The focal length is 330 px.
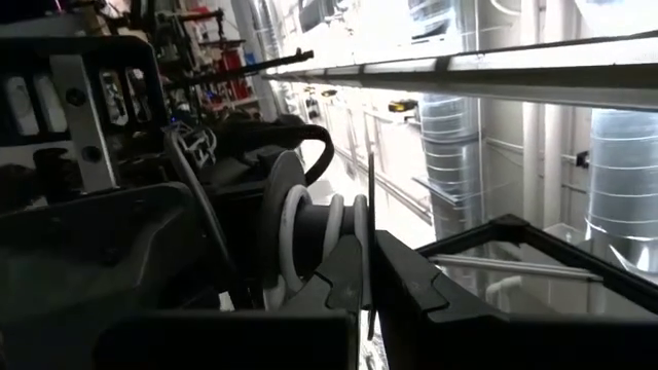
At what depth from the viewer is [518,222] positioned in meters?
0.741

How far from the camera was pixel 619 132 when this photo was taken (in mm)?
1271

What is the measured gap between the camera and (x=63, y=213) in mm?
107

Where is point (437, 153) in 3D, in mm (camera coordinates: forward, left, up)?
(2770, -887, 284)

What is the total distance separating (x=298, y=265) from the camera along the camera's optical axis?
4.77 inches

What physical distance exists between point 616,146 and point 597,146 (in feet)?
0.256

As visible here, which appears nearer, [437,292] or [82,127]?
[437,292]

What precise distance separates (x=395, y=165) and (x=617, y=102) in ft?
10.373

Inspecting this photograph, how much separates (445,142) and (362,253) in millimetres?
2784

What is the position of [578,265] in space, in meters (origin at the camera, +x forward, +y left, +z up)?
(0.612, -0.460, -0.145)

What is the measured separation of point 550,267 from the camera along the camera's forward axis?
0.617 metres

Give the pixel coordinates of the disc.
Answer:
(273,214)

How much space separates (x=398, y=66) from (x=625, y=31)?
1.326 metres

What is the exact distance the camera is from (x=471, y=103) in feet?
8.423

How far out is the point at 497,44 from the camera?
2.188 m

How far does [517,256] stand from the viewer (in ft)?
2.457

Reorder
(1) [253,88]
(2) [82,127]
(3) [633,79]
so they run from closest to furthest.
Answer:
1. (2) [82,127]
2. (3) [633,79]
3. (1) [253,88]

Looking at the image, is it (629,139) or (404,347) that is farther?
(629,139)
